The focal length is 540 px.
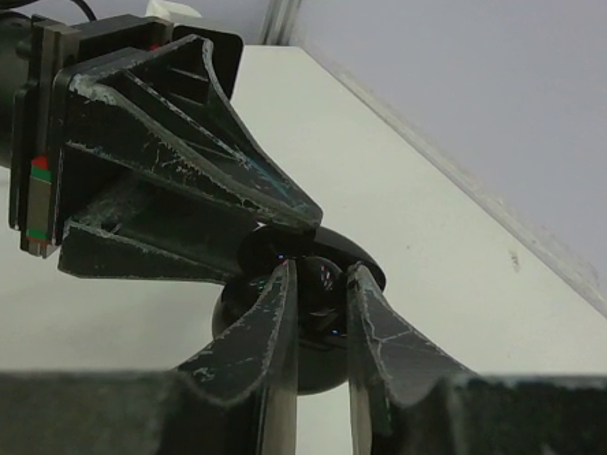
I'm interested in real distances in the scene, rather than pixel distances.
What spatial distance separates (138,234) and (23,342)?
0.629 ft

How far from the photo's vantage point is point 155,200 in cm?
19.0

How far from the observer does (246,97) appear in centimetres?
61.9

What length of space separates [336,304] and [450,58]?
513 millimetres

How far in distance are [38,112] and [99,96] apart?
25mm

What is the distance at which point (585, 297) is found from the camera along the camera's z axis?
52.2 centimetres

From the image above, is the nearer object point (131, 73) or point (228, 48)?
point (131, 73)

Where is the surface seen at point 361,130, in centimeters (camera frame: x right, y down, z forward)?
(7.1, -11.8, 64.6)

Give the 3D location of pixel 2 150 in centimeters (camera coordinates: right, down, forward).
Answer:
(-10.8, -2.8, 19.5)

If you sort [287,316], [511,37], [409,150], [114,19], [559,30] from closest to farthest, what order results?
[287,316] < [114,19] < [559,30] < [511,37] < [409,150]

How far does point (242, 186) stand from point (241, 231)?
0.026 meters

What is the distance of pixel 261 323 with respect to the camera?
0.101 metres

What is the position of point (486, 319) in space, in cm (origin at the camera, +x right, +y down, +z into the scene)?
(15.9, 7.9, 45.7)

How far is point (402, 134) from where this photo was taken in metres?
0.664

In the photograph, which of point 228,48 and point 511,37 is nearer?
point 228,48

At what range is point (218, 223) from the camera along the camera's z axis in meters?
0.186

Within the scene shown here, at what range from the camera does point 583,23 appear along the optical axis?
1.550 feet

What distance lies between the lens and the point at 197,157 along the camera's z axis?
159 millimetres

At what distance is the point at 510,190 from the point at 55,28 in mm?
510

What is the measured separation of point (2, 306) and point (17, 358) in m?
0.040

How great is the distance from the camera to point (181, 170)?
16.0cm

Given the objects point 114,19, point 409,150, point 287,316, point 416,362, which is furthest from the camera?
point 409,150

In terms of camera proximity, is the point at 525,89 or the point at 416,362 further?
the point at 525,89
